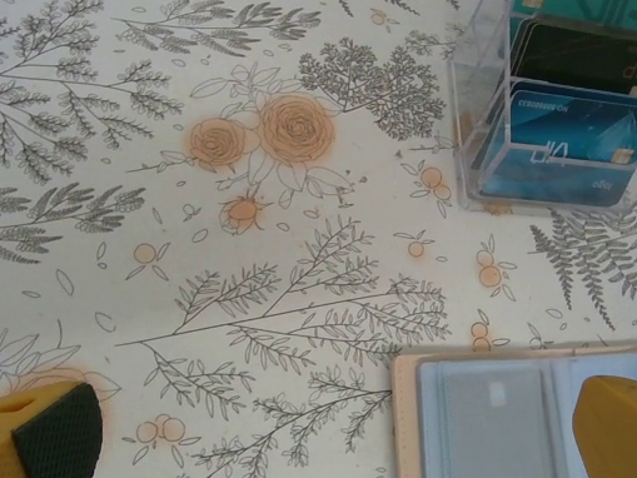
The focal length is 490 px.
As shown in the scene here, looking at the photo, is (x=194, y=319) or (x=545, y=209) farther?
(x=545, y=209)

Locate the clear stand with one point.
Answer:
(568, 83)

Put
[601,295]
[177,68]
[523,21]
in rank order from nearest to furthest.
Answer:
1. [523,21]
2. [177,68]
3. [601,295]

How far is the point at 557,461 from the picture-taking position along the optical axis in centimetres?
24.3

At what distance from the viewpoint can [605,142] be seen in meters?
0.250

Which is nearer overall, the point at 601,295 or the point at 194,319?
the point at 194,319

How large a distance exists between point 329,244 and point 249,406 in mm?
84

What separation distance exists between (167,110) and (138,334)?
110 millimetres

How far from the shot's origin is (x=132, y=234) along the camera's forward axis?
0.746 ft

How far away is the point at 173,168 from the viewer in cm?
23.9

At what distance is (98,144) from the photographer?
23.4 centimetres

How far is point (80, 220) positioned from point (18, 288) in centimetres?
3.8

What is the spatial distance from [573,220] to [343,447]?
0.181m

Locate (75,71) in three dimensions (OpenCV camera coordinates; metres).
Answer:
(-0.120, -0.083, 0.241)

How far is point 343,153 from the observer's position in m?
0.261

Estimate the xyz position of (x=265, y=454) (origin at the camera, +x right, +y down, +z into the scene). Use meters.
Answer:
(-0.023, 0.094, 0.217)

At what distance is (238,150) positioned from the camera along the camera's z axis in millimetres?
248

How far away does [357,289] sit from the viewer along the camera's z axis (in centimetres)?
24.4
